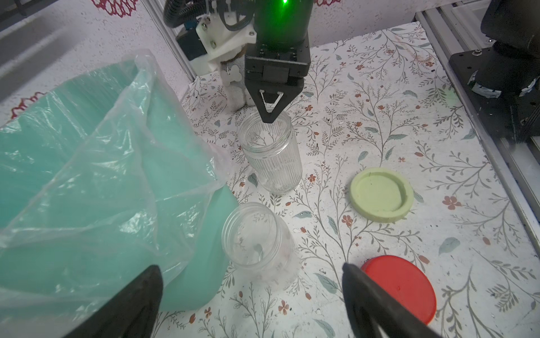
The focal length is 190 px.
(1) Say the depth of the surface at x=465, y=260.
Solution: 22.0 centimeters
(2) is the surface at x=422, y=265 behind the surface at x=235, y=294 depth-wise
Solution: No
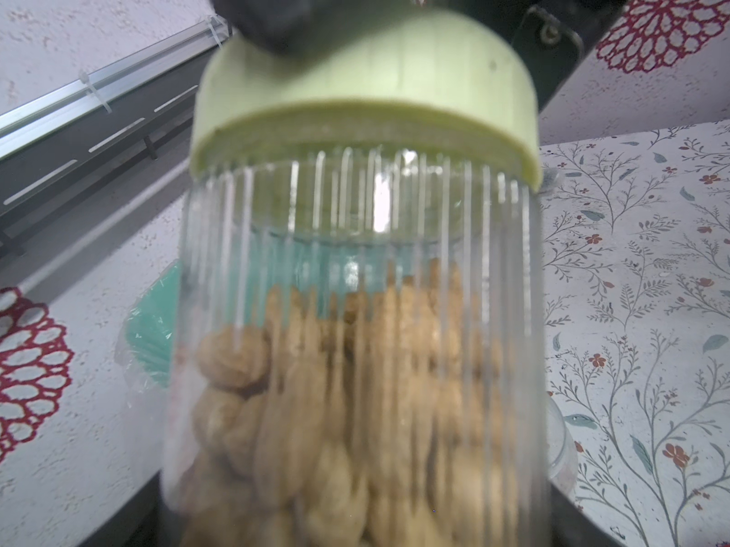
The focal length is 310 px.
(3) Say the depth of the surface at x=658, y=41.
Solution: 49.5 centimeters
